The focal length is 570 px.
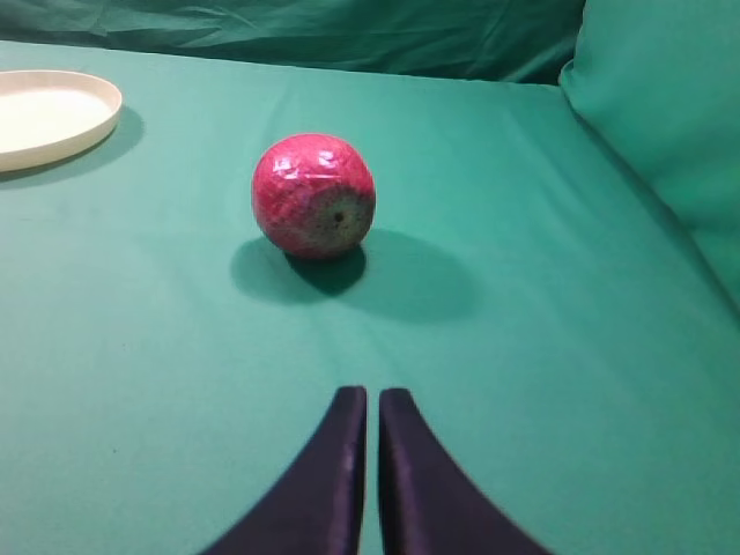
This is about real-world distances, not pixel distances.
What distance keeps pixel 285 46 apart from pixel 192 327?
0.433 m

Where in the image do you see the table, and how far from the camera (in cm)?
[486, 383], 29.0 cm

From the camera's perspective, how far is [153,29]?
2.116ft

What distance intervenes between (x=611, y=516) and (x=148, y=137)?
0.431 m

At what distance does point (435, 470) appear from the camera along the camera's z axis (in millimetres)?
86

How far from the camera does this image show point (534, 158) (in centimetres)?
48.5

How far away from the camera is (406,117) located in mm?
539

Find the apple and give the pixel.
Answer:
(313,192)

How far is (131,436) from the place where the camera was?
0.835ft

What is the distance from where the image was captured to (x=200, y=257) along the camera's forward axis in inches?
14.01

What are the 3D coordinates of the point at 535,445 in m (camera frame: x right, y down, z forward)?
(0.078, 0.079, 0.263)

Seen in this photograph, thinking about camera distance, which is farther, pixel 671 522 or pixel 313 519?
pixel 671 522

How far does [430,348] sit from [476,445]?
0.061m

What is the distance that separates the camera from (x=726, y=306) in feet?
1.139

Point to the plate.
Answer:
(94, 110)

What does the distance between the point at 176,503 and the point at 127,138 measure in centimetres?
34.2

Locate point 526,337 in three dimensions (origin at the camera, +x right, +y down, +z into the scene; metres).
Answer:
(0.089, 0.035, 0.317)

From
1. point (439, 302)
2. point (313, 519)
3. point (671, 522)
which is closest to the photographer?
point (313, 519)

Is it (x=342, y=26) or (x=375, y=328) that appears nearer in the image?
(x=375, y=328)

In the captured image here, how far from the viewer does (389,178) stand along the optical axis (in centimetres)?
44.7
